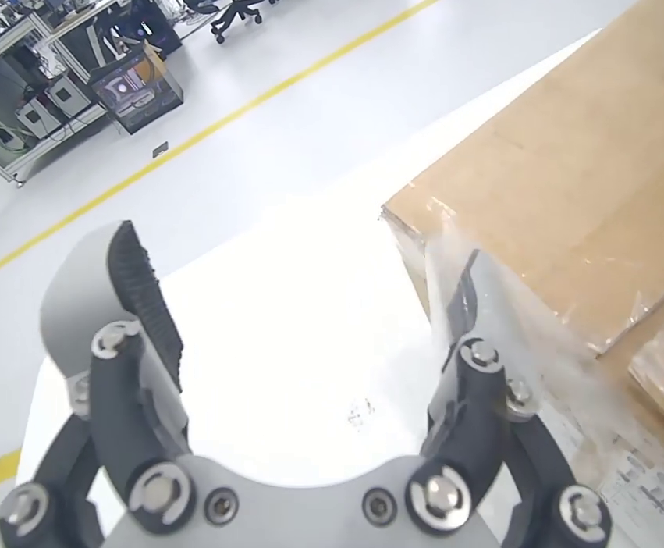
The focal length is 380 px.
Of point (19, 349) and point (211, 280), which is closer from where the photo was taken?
point (211, 280)

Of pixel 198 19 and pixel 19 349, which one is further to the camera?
pixel 198 19

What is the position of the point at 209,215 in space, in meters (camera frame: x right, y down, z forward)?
(-0.538, -0.258, 1.595)

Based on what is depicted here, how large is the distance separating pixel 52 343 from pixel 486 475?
0.299 feet

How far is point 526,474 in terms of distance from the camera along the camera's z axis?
0.272ft

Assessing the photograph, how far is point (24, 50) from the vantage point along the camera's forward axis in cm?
249.2

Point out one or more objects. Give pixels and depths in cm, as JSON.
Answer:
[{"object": "box", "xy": [569, 180], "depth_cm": 17.2}]

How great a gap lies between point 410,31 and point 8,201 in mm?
3196

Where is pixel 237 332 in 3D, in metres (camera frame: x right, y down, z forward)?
(-0.102, 0.063, 0.405)

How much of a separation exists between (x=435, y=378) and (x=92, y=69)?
10.371 ft

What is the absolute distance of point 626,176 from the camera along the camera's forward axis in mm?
164

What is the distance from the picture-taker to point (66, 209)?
2.18 m

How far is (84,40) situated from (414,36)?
2.20m

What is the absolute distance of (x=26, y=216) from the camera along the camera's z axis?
2351 millimetres

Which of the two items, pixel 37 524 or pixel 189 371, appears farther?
pixel 189 371

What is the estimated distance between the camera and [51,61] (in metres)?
2.54

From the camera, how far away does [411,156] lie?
1.476 ft

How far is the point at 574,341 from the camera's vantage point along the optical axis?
13.6 centimetres
